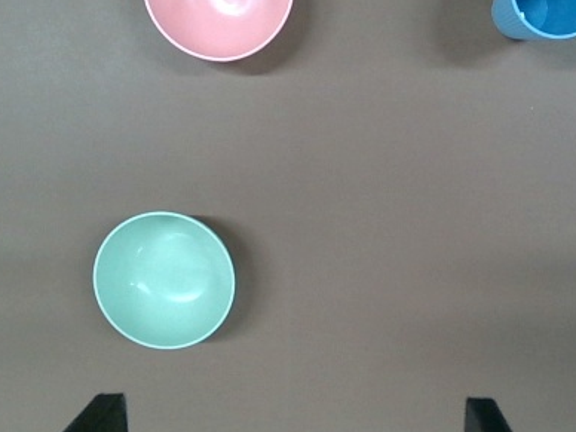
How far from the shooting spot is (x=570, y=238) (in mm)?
573

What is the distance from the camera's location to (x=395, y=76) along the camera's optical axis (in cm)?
56.2

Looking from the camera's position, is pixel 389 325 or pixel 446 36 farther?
pixel 389 325

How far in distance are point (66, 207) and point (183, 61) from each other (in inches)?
7.64

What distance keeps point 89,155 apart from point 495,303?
447 millimetres

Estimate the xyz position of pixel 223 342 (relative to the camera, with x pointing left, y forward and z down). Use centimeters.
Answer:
(6.8, 62.5, 13.5)

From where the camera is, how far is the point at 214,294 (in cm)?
60.5

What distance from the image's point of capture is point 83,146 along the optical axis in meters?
0.602

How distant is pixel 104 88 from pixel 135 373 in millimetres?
303

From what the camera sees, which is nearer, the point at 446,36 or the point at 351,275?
the point at 446,36

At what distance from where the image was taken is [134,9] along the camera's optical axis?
0.574 metres

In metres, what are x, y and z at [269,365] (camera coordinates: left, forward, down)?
(0.019, 0.625, 0.161)

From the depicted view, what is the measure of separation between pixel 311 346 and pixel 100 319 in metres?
0.226

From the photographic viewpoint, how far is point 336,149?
580 millimetres

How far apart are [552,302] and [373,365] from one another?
0.202 meters

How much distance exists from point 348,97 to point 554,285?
292mm

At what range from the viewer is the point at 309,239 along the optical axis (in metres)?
0.598

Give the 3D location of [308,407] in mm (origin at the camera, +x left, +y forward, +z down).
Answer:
(-22, 628, 208)

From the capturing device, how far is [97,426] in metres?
0.137

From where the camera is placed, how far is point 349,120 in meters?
0.574
